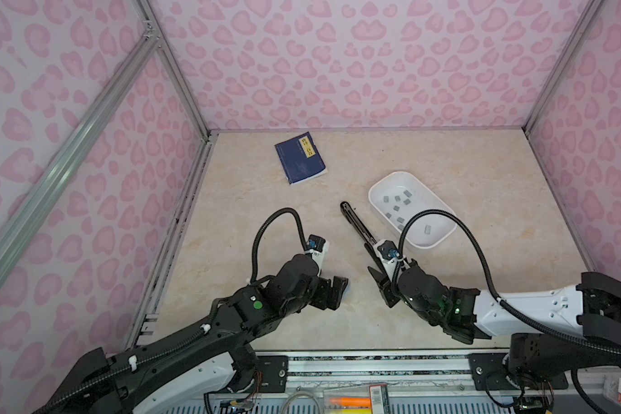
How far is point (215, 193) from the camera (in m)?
1.07
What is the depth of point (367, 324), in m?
0.82
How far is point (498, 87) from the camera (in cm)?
113.0
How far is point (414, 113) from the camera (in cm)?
122.0
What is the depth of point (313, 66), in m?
1.08
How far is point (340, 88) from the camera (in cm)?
113.6
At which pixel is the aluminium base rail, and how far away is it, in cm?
(457, 365), 76.5 cm
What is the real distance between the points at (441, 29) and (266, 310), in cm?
85.4
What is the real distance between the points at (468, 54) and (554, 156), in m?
0.46
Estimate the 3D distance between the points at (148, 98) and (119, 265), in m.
0.45
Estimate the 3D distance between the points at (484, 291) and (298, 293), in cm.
33.5
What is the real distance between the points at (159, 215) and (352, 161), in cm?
60.9
